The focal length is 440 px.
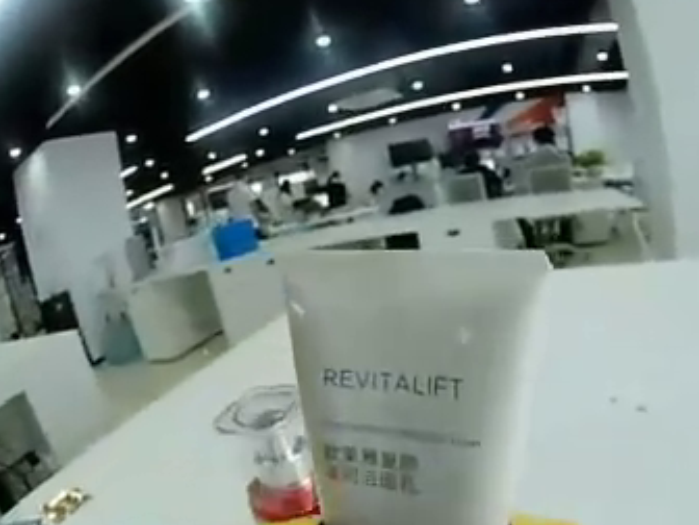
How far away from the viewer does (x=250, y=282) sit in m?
2.890

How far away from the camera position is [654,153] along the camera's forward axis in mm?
2102

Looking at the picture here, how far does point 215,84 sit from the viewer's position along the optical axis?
4.681 m

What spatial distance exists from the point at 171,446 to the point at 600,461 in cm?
48.6

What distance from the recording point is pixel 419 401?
0.251 feet

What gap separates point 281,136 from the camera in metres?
5.809

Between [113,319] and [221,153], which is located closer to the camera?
[113,319]

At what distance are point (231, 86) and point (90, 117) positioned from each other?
1.731 meters

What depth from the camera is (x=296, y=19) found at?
375.6 centimetres

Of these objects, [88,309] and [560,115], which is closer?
[88,309]

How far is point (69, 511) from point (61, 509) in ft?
0.071

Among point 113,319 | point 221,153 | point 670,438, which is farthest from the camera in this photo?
point 221,153

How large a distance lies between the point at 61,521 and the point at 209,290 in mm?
3672

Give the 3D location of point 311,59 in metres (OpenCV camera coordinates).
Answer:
(-0.493, -2.295, 4.608)

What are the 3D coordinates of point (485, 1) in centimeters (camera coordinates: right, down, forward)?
(119.2, -260.8, 362.1)

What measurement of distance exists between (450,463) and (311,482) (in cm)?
10.4

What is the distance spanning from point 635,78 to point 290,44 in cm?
332.8

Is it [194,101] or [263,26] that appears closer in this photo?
[263,26]

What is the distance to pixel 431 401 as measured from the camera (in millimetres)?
76

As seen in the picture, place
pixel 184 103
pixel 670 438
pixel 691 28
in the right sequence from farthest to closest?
pixel 184 103 → pixel 691 28 → pixel 670 438

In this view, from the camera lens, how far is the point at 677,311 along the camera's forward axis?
0.506 metres

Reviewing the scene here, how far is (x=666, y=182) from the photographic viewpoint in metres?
1.973

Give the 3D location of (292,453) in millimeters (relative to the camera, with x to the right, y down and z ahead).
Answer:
(-24, 73, 160)
